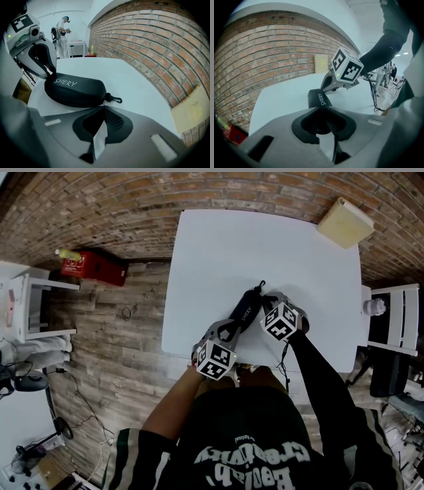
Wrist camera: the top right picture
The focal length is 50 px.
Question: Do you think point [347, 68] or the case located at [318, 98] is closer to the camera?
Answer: point [347, 68]

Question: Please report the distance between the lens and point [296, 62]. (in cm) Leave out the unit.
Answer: 43.6

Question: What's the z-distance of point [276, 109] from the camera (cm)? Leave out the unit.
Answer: 15.3

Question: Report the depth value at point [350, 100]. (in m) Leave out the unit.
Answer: 0.211

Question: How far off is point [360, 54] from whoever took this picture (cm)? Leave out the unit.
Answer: 196.3

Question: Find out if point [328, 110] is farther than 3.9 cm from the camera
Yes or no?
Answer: yes

